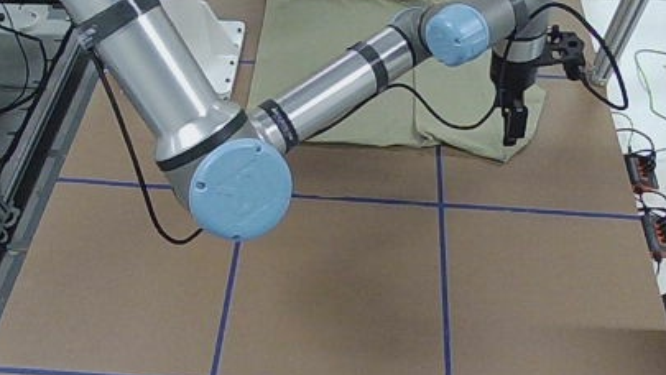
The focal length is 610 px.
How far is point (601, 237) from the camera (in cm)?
119.2
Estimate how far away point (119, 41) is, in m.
0.609
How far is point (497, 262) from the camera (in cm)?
115.8
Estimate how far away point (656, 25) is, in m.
1.732
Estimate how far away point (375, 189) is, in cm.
126.0
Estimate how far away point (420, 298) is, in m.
1.117
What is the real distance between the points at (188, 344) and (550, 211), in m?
0.752
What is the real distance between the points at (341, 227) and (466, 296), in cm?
27.5
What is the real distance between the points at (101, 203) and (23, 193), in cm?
125.6
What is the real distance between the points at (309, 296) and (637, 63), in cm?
115.9
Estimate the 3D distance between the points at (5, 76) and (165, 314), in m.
1.899
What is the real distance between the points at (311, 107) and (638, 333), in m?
0.713
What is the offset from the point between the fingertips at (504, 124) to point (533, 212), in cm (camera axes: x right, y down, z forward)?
10.6, 15.5, 16.1
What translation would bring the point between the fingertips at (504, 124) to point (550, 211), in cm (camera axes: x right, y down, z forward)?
14.2, 15.2, 16.8
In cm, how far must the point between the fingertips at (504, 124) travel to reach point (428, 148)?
27.0
